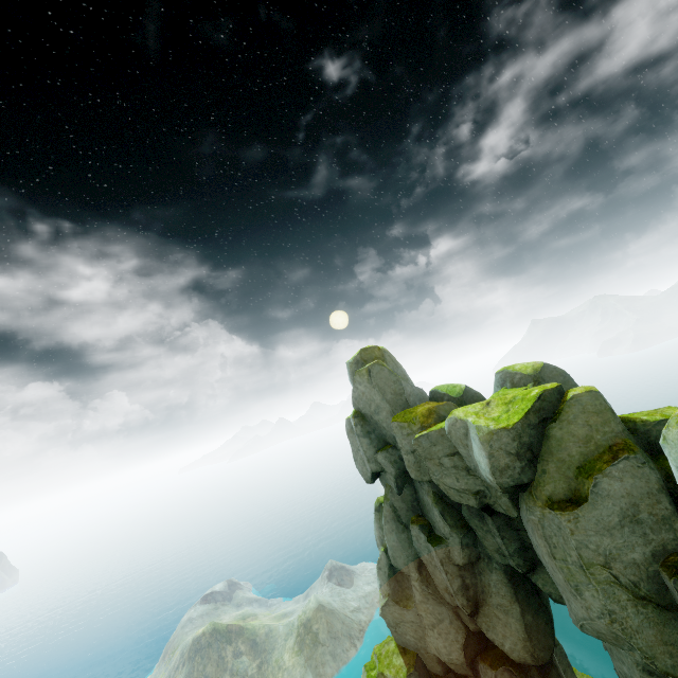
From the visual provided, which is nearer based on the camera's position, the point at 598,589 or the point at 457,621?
the point at 598,589

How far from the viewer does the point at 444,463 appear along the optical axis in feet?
37.3

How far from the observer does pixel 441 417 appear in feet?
42.1

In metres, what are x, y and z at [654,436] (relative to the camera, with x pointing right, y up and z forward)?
(7.76, -2.41, 8.34)

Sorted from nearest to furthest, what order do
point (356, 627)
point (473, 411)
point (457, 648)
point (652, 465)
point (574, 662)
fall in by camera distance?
point (652, 465) < point (473, 411) < point (457, 648) < point (574, 662) < point (356, 627)

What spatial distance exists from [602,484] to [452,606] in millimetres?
10123

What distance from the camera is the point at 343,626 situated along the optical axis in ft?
143

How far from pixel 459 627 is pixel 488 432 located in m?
10.5

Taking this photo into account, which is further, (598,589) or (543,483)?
(543,483)

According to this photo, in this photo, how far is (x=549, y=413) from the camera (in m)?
9.16

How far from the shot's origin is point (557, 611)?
50.6m

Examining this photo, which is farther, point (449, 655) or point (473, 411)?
point (449, 655)

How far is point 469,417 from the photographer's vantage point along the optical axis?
391 inches

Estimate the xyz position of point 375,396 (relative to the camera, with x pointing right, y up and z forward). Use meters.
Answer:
(1.68, -2.65, 15.55)

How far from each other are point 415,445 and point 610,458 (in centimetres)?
547

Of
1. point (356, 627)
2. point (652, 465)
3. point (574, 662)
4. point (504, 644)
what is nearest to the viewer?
point (652, 465)

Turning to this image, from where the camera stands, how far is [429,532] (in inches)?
542

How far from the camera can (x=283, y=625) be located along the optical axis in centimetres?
4628

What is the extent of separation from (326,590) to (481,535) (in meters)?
51.7

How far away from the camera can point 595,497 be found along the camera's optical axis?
7629 millimetres

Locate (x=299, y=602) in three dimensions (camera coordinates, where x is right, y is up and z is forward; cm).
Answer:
(-654, -4334, 5581)

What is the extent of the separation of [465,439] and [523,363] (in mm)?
4626

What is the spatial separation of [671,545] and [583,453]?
2.16 metres
